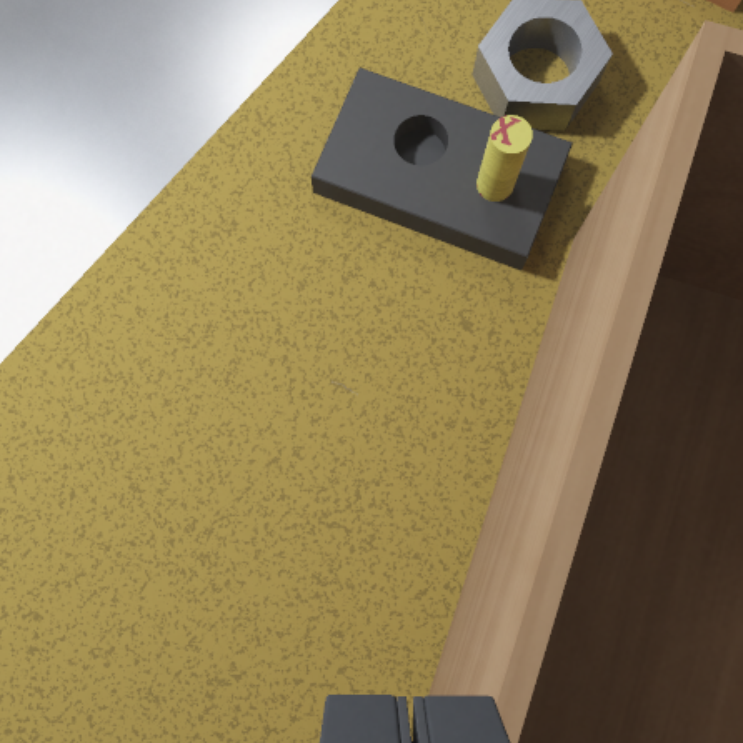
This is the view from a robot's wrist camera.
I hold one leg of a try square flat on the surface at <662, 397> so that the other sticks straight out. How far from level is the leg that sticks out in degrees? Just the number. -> 90
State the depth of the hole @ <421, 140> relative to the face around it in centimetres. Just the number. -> 1
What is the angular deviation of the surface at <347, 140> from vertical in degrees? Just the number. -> 90
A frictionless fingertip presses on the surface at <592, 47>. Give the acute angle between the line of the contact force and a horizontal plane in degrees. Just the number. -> 90
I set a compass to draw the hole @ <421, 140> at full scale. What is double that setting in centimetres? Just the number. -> 2
